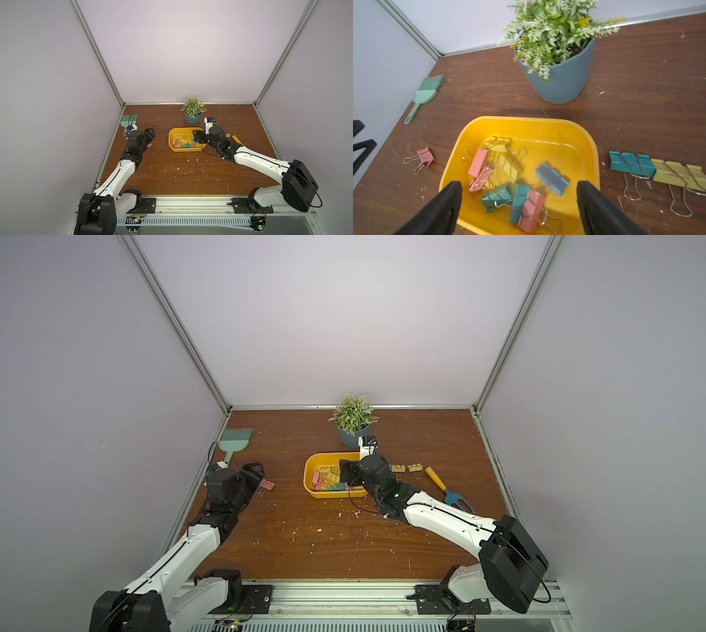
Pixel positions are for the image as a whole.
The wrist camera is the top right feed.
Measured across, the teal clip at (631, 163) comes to three centimetres.
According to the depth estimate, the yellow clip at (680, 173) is nineteen centimetres from the camera.
